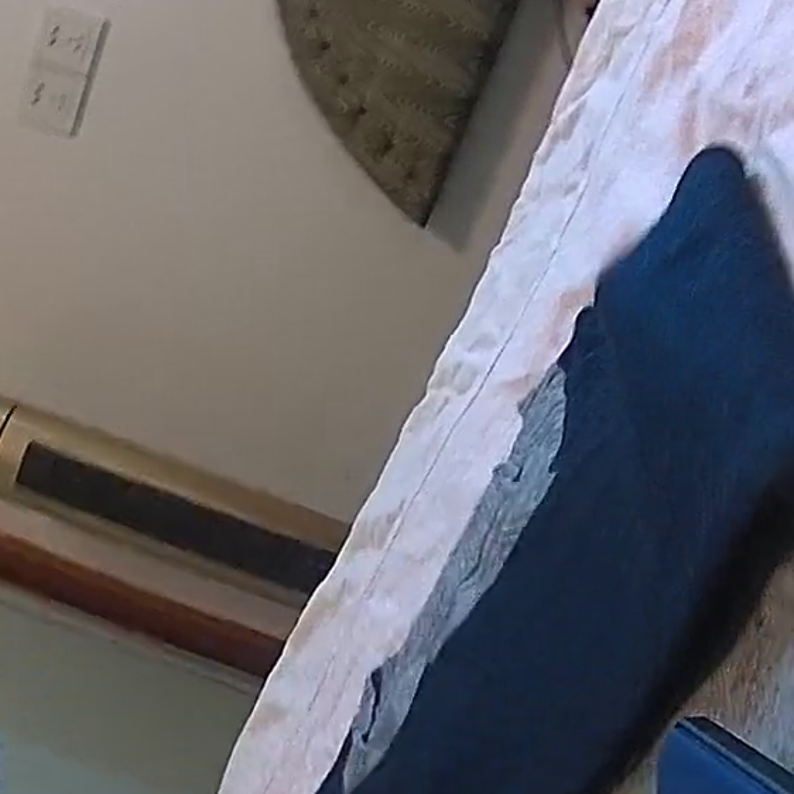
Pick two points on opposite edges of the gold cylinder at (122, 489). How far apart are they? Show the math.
Real size ≈ 11.8 cm
Opposite edges: (106, 534), (138, 446)
Apparent size = √((138 − 106)² + (534 − 446)²) = 94 px
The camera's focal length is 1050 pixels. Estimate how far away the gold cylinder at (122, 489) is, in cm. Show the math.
Depth = focal length × real size / apparent size = 1050 × 11.8 / 94 = 131.8 cm
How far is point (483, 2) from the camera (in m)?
1.15
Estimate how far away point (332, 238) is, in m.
1.34
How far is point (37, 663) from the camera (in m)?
1.51
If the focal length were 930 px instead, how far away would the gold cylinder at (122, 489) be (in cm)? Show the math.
Depth = focal length × real size / apparent size = 930 × 11.8 / 94 = 116.7 cm
